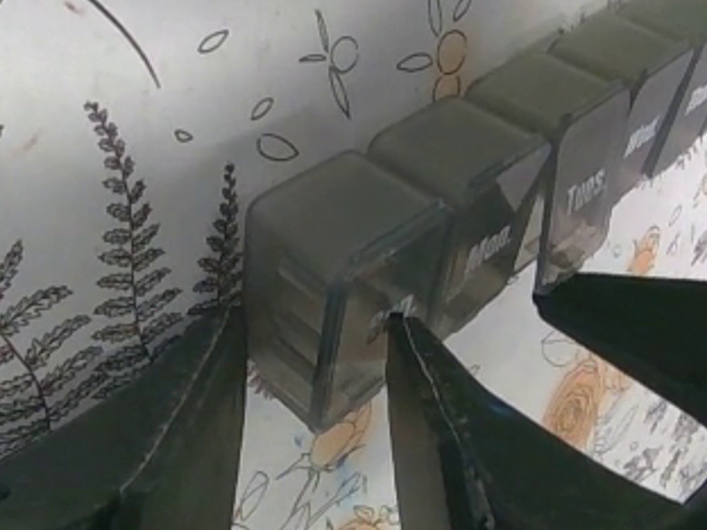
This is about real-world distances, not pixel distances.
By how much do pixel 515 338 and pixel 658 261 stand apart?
8.6cm

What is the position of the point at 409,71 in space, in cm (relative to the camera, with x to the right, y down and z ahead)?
(1.0, -3.7, 16.8)

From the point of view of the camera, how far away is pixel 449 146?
15.4cm

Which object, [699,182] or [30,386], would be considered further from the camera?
[699,182]

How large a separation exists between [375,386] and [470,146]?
4.5cm

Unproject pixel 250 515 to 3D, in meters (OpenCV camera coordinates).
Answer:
(-0.020, 0.049, 0.175)

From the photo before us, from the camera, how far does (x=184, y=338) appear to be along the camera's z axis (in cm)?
12.8

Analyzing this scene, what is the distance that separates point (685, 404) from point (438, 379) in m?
0.07

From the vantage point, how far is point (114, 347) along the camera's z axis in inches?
5.35

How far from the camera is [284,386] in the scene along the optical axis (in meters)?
0.15

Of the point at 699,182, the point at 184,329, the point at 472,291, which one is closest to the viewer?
the point at 184,329

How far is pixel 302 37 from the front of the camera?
144mm

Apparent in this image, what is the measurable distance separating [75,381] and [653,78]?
0.13 meters

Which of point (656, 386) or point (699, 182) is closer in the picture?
point (656, 386)

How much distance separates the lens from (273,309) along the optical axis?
14.4cm

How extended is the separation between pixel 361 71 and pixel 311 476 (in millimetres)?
84

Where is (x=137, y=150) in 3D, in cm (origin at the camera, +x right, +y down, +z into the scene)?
(-3.1, -1.7, 12.7)

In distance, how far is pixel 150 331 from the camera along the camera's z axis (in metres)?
0.14

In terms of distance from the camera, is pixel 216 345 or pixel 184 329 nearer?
pixel 216 345

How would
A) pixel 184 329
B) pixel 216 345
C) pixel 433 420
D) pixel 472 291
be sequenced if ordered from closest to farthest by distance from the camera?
pixel 433 420 < pixel 216 345 < pixel 184 329 < pixel 472 291

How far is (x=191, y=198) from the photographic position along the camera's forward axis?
13.8cm

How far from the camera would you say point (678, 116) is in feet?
0.68

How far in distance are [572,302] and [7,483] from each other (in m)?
0.13
